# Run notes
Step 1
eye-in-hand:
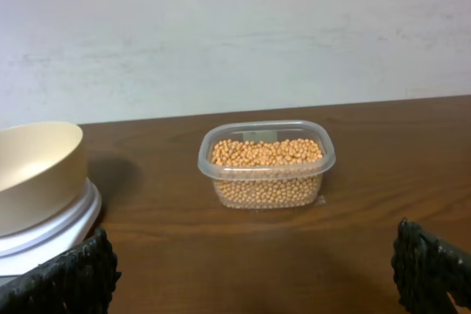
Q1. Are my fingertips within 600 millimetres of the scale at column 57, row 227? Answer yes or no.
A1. Yes.

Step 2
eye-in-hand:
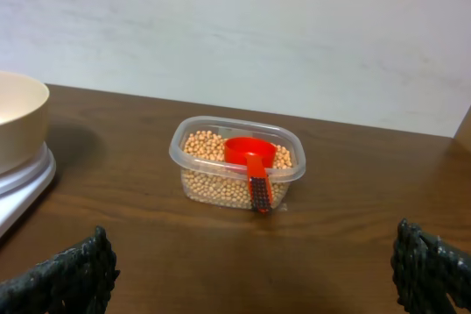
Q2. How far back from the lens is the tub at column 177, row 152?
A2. About 307 millimetres.

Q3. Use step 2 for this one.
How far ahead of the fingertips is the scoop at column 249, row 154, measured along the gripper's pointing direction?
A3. About 221 millimetres.

